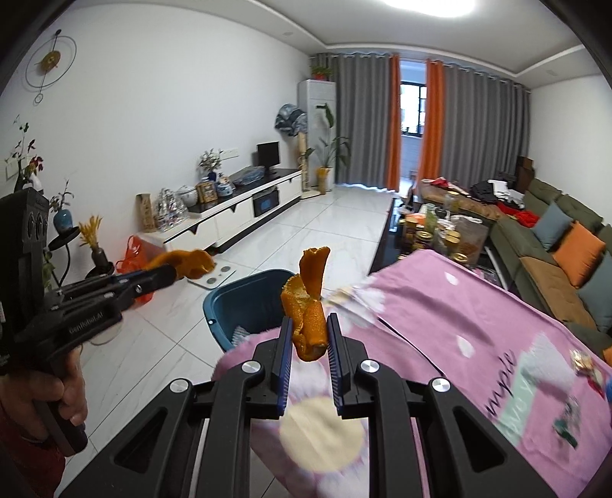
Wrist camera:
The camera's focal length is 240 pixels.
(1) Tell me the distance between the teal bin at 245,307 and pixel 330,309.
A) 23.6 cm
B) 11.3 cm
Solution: A) 23.6 cm
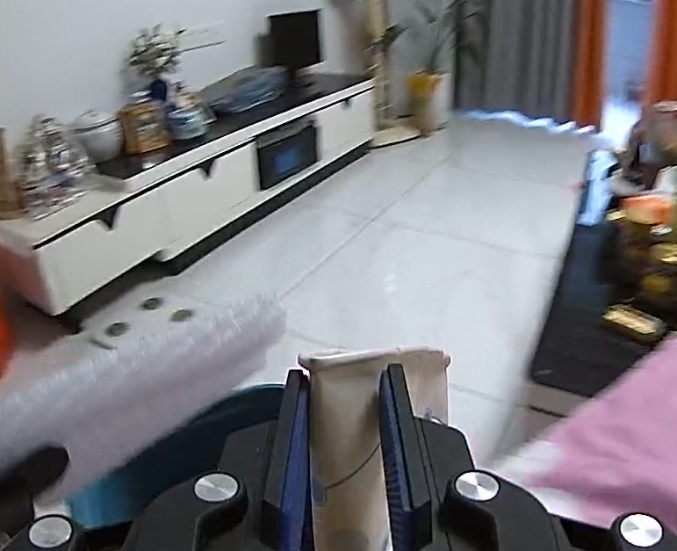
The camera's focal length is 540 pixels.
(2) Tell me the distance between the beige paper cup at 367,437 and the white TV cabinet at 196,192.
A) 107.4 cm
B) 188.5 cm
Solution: B) 188.5 cm
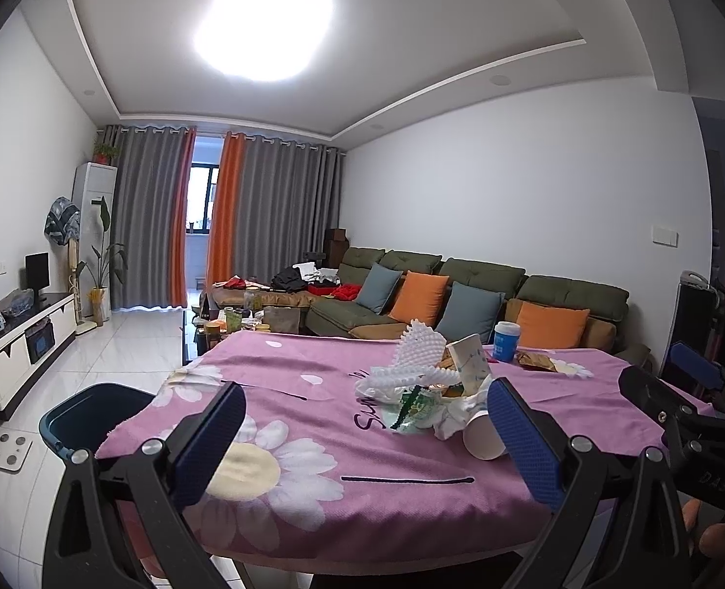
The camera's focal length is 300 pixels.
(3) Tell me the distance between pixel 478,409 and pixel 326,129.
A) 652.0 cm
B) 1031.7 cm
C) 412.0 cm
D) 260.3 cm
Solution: C) 412.0 cm
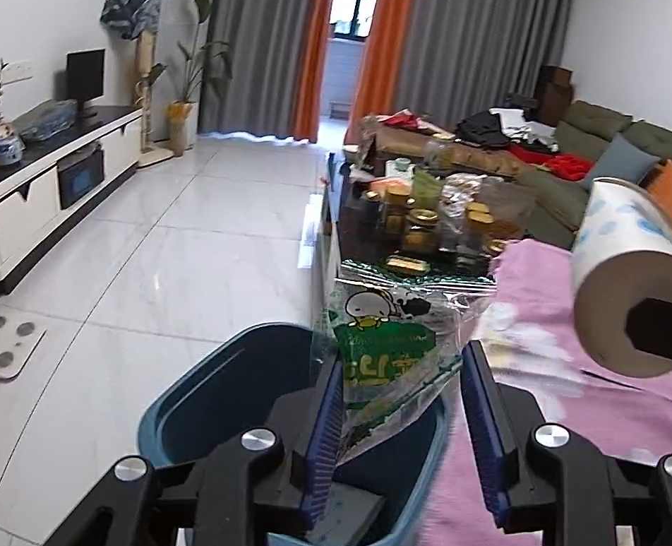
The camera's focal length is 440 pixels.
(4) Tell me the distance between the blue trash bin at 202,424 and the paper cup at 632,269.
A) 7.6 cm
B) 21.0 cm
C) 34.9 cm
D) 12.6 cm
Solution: C) 34.9 cm
